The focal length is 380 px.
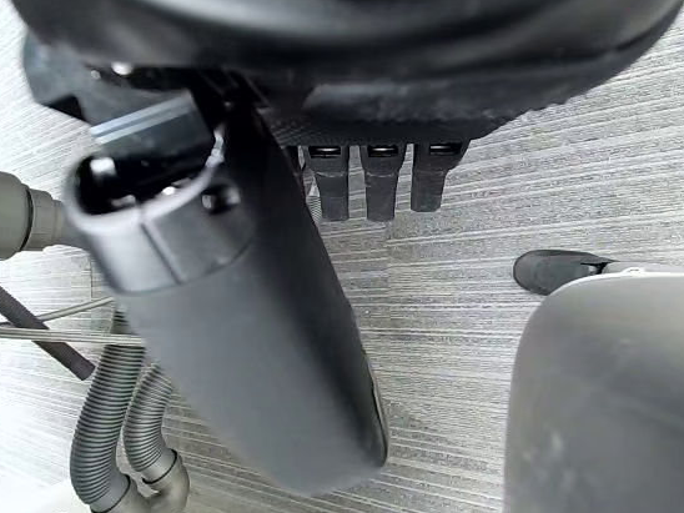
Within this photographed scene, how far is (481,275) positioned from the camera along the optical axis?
586 mm

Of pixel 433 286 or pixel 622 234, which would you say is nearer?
pixel 622 234

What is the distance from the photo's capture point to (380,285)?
677 millimetres

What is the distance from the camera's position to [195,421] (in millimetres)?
902

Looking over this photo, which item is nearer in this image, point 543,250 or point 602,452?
point 602,452

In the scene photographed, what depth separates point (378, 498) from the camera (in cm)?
68.2

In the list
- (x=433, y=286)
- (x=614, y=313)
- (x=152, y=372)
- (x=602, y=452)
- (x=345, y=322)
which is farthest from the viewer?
(x=433, y=286)

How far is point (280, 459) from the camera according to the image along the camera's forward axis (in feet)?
0.224

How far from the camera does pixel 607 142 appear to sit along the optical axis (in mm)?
499

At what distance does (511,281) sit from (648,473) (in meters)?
0.510

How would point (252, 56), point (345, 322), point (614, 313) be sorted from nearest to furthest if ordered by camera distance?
point (252, 56), point (345, 322), point (614, 313)

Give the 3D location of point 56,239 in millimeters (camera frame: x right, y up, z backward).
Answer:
(-296, 18, -402)

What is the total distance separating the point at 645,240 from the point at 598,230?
0.056 meters

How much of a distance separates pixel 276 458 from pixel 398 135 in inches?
2.92

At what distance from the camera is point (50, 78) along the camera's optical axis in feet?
0.164

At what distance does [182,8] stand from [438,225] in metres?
0.607

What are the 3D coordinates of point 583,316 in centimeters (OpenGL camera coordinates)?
(8.4, -2.1, -12.7)

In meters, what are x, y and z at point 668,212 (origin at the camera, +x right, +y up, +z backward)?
(0.425, 0.057, -0.467)

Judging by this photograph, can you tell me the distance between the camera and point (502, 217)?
1.863 feet

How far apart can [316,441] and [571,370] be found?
0.094 meters

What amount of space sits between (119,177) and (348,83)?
0.114 ft

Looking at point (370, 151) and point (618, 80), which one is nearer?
point (370, 151)

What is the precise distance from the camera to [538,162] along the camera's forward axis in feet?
1.775
